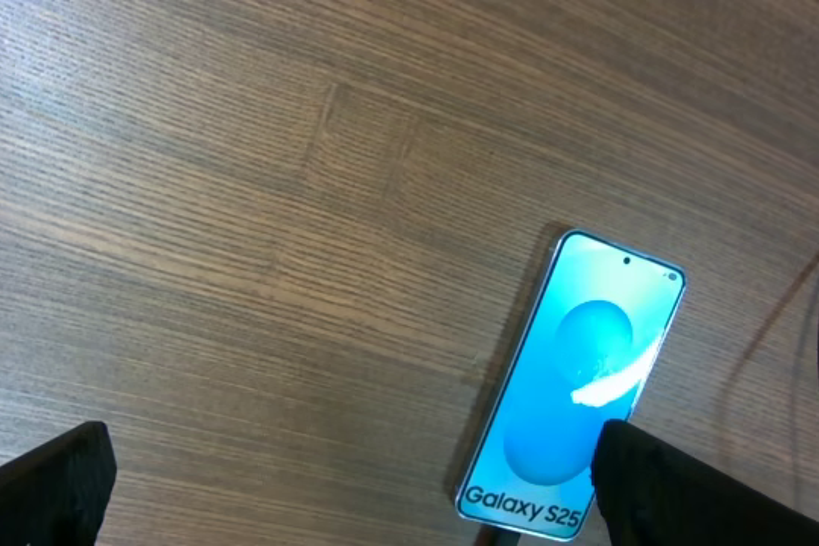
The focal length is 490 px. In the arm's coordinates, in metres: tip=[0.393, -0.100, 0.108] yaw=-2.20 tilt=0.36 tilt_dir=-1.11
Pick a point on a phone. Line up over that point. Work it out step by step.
Phone: pixel (613, 290)
Spot straight below the gripper: (306, 312)
Gap right in the picture ≈ 0.145 m
Gap up in the picture ≈ 0.009 m
Picture right, in the arm's axes = (cos(yaw), sin(yaw)) = (cos(-2.20), sin(-2.20)) = (-0.589, -0.808)
Picture up, in the arm's axes = (-sin(yaw), cos(yaw)) = (0.808, -0.589)
Move = gap right × picture right + gap up × picture up = 0.145 × (-0.589, -0.808) + 0.009 × (0.808, -0.589) = (-0.078, -0.122) m
Target = tip + move = (0.393, -0.100) + (-0.078, -0.122) = (0.315, -0.222) m
Distance to move = √((-0.078)² + (-0.122)²) = 0.145 m
Already lined up (within 0.02 m)? 0.145 ≥ 0.02, so no
